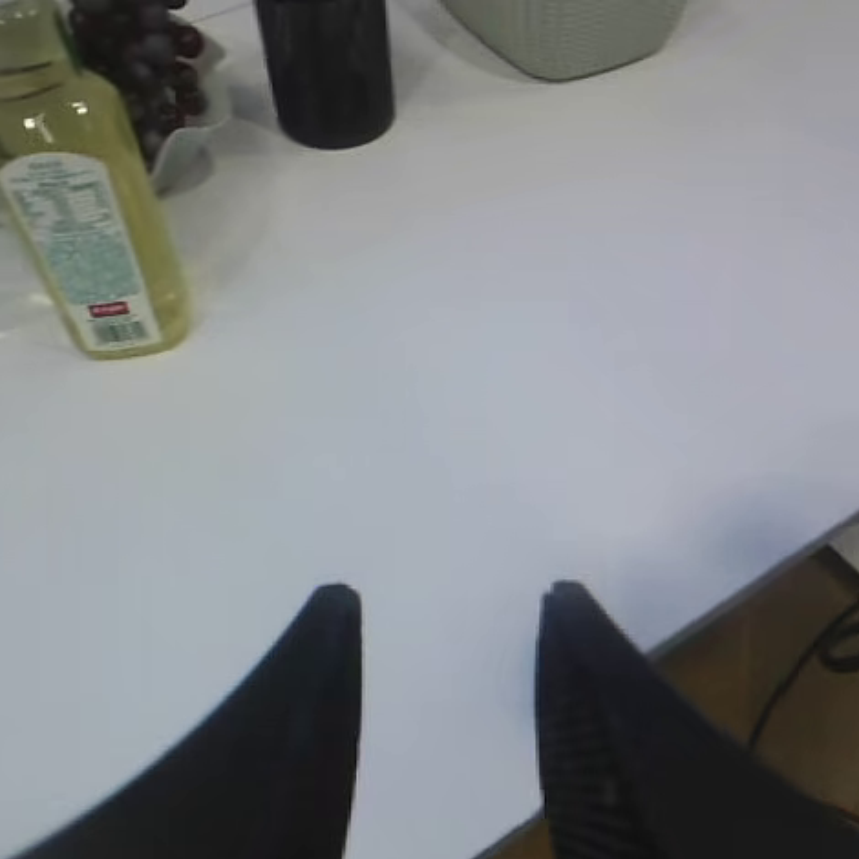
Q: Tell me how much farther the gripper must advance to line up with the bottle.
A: roughly 30.1 centimeters
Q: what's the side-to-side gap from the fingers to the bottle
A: left: 15.8 centimeters
